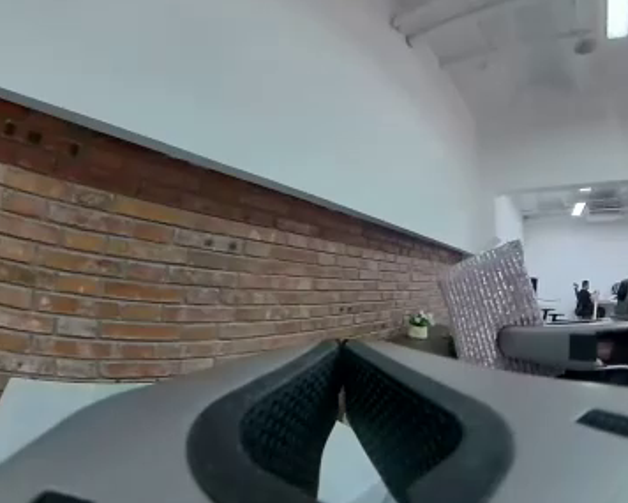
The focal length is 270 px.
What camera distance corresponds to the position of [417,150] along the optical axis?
59.09 inches

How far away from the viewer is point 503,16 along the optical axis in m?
1.215

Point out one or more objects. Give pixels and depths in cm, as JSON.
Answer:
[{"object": "scrubber", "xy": [491, 300], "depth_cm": 20.4}]

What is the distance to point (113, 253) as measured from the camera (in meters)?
0.644

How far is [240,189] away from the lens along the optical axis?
2.938 ft

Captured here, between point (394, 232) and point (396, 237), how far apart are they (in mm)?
42

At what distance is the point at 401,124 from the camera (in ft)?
4.476

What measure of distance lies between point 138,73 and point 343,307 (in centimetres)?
120.1

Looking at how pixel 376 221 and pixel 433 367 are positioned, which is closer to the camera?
pixel 433 367

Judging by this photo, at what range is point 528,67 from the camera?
1712 mm

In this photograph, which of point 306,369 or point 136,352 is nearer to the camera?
point 306,369

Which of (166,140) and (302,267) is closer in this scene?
(166,140)

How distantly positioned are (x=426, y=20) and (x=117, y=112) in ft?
5.855

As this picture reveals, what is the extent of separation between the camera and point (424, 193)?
157.2cm

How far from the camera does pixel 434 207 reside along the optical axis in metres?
1.691

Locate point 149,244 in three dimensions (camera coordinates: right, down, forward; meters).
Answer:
(-0.473, -0.010, 0.709)

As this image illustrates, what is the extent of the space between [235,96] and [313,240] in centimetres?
64.6

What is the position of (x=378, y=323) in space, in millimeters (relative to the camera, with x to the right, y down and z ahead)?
(366, 425, 1507)
